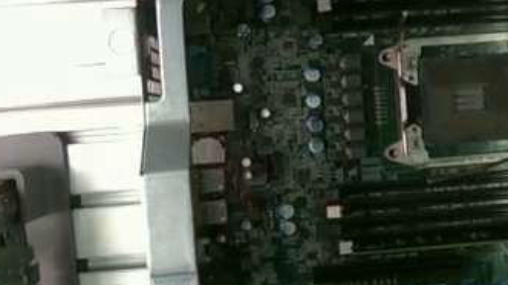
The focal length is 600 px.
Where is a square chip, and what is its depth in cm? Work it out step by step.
Pixel: (468, 92)
Opposite edges: (469, 55), (469, 141)
Size in pixels = 141 − 55 = 86 px
True size ≈ 5.0 cm
Depth = focal length × true size / size in pixels = 600 × 5.0 / 86 = 34.9 cm
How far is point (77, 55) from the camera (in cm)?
36.9
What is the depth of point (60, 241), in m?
0.369
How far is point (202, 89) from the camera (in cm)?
34.8
